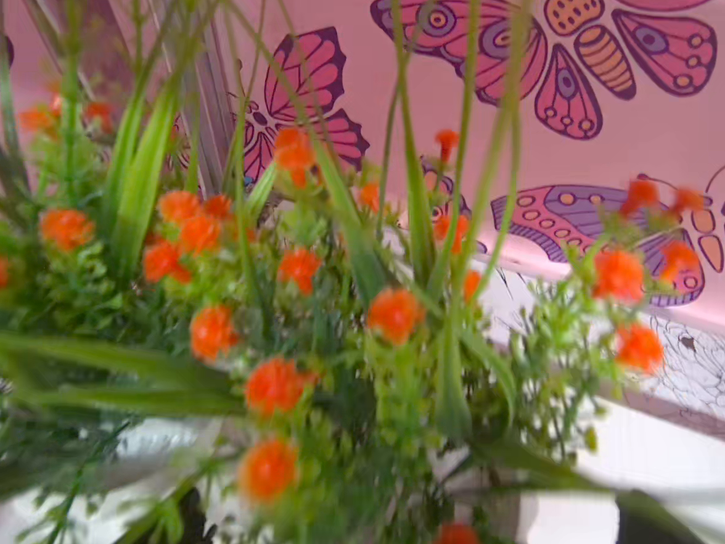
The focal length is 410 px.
Q: depth from camera for pixel (22, 522)
Give it in cm.
A: around 20.4 centimeters
Q: How much distance separates the camera from pixel (459, 114) in cm?
A: around 35.5 centimeters
Q: In this picture, how far from the camera is pixel (482, 47) in cm?
A: around 31.3 centimeters
Q: Pixel (502, 102): more than 61 centimeters from the lens or not? Write 1 for yes and 0 for no.
A: 0
Q: i need the depth for pixel (497, 67)
Give it in cm.
A: around 31.8 centimeters
Q: camera to pixel (674, 203) distance pls
Give it in cm.
A: around 32.0 centimeters
Q: At what distance from the camera does pixel (496, 125) appear in cm?
A: around 34.6 centimeters
